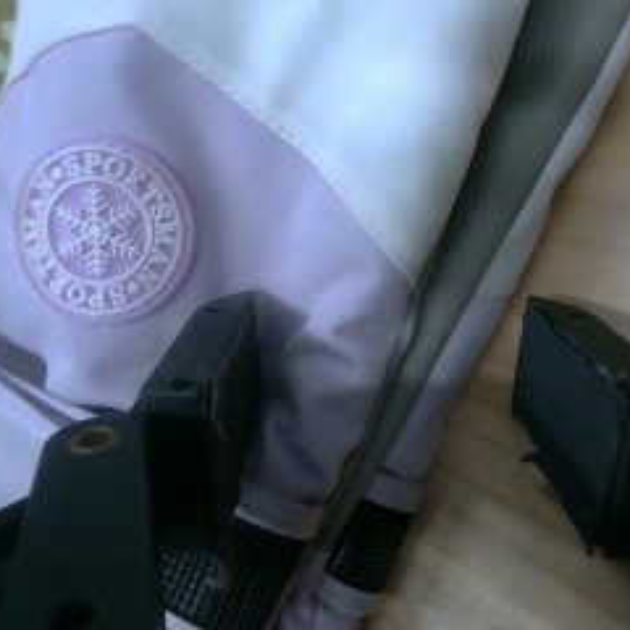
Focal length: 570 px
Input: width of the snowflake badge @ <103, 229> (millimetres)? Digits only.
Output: 30
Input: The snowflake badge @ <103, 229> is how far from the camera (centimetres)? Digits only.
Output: 9
